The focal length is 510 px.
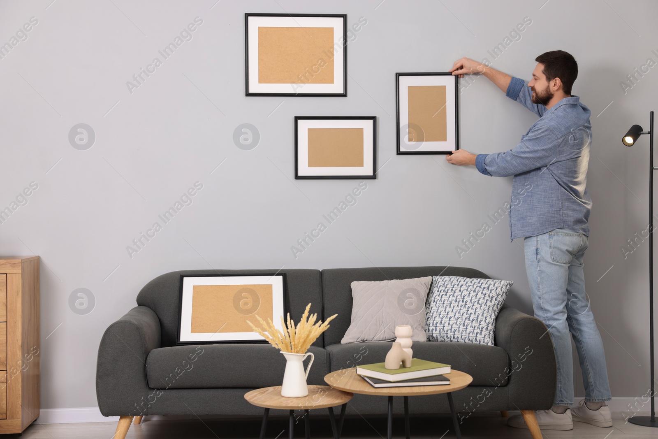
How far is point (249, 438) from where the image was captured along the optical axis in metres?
2.63

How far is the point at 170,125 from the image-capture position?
10.3ft

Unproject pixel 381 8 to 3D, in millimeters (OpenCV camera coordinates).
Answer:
(331, -1334, 3227)

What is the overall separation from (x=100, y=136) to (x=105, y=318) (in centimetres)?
110

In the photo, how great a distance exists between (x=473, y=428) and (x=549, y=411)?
42 cm

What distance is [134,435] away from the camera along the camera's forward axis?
2.71 metres

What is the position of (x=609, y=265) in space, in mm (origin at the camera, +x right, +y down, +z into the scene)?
(1778, 292, 3238)

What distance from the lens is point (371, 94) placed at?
322 cm

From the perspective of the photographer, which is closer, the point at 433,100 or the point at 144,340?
the point at 144,340

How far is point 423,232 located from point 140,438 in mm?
1984

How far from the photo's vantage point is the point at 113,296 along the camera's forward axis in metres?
3.09

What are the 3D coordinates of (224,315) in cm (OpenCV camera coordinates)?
(-59, 54, 286)

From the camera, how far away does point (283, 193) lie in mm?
3180

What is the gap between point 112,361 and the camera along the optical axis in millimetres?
2357

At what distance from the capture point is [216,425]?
9.37 ft

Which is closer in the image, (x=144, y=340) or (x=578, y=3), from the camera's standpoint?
(x=144, y=340)

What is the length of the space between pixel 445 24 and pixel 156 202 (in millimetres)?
2120

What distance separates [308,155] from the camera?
3.18 metres

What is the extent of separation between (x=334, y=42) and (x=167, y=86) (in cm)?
107

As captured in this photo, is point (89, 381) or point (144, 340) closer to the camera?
point (144, 340)

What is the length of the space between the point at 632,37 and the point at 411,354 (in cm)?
274
